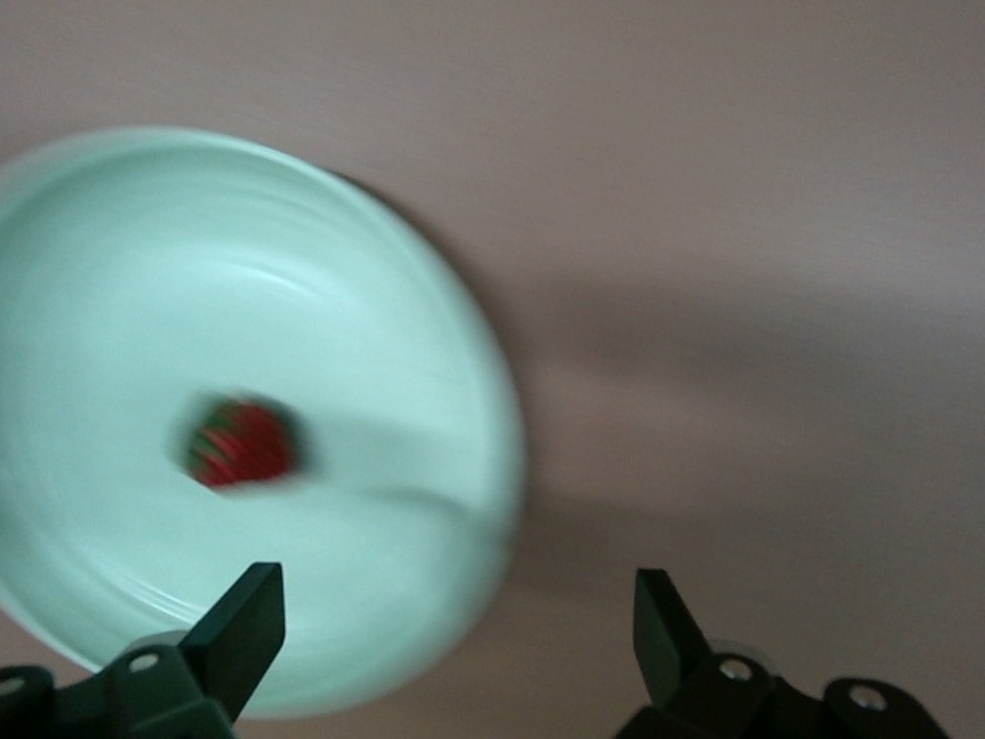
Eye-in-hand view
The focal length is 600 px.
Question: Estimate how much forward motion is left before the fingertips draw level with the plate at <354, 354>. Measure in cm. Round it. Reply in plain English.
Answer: The forward distance from the fingertips along the tool axis to the plate at <354, 354> is 4 cm.

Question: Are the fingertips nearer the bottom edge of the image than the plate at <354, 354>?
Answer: Yes.

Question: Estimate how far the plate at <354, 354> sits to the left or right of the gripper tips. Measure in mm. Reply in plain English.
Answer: Lining my fingers up with the plate at <354, 354> takes a sideways move of 37 mm left.

